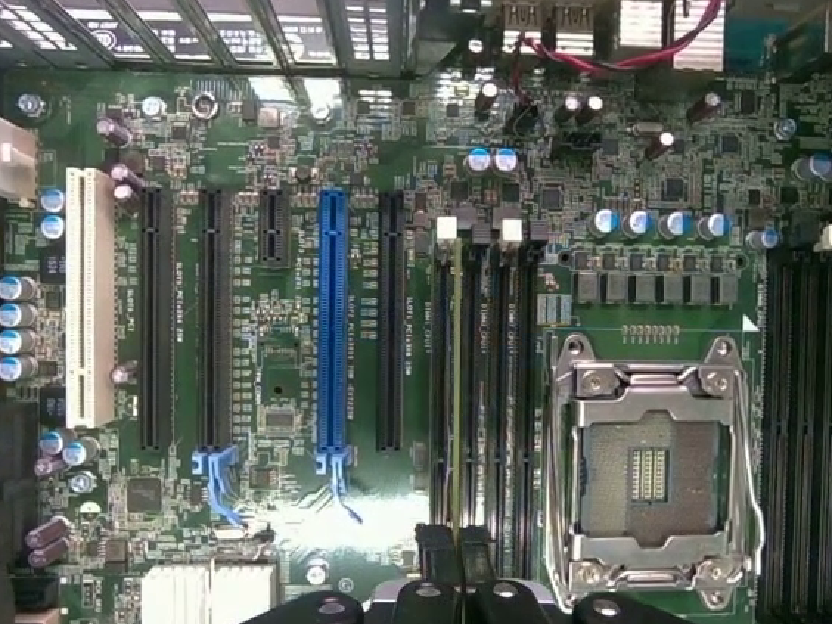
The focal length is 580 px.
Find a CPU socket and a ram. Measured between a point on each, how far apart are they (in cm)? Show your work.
CPU socket: at (648, 471), depth ~ 21.2 cm
Ram: at (456, 381), depth ~ 20.6 cm
Offset across the image ~ 7.8 cm
Depth offset = 21.2 - 20.6 = 0.6 cm
Total distance = sqrt(offset across the image**2 + depth offset**2) = sqrt(7.8**2 + 0.6**2) = 7.8 cm
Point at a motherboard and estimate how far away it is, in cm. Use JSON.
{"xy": [266, 337], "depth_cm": 20.6}
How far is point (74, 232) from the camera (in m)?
0.19
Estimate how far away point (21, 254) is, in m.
0.20
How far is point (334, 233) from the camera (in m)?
0.20
